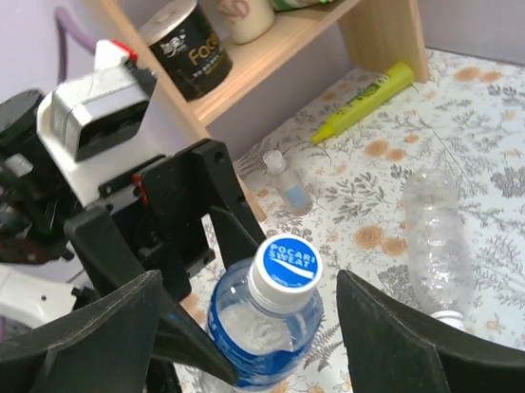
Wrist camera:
Input: If a portrait-mode effect kept the foreground crisp and blurred the background, which of the small bottle seen at <290, 187> or the Pocari bottle seen at <265, 313> would end up blurrier?
Output: the small bottle
Input: If you cropped rows off the bottom of the photo one at a time, which of the small bottle seen at <290, 187> or the white cap seen at <286, 270> would disappear first?
Output: the white cap
Input: If the arm drove the camera straight at either of the small bottle seen at <290, 187> or the Pocari bottle seen at <265, 313> at the same speed, which would leave less time to stop before impact?
Output: the Pocari bottle
